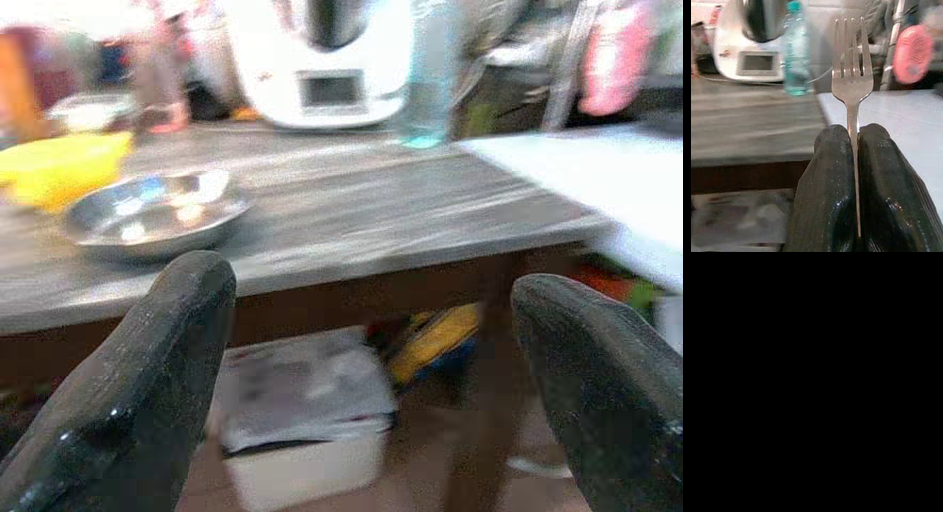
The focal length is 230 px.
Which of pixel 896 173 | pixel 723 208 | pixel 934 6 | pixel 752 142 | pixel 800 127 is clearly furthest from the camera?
pixel 723 208

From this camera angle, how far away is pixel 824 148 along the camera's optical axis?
0.075 m

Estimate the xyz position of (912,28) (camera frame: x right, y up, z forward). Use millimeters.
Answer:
(251, 257, 564)

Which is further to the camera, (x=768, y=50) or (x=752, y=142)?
(x=768, y=50)

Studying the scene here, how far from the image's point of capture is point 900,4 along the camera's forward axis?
0.584 m

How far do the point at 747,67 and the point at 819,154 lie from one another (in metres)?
0.671

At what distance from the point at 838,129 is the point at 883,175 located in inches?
1.22

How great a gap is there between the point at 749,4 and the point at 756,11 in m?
0.030

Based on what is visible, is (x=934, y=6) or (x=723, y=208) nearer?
(x=934, y=6)

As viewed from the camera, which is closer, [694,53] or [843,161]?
[843,161]

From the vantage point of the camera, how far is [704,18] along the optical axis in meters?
0.842

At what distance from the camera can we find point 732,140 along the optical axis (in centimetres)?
37.6

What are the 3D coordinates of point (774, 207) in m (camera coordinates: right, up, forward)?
(-0.159, -0.304, 0.855)

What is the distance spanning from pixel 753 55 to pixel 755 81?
0.285ft

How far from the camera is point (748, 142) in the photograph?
14.55 inches

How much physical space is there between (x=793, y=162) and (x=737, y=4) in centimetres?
63.1

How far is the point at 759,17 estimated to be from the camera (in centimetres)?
65.6

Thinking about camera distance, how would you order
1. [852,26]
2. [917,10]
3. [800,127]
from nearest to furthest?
1. [852,26]
2. [800,127]
3. [917,10]

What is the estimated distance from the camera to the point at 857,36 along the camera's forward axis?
0.147 metres

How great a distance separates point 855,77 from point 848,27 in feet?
0.156

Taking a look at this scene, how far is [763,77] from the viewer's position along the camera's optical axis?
67.4 centimetres

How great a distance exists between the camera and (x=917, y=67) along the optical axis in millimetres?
596

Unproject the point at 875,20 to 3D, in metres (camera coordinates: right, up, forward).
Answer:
(0.191, 0.347, 0.716)
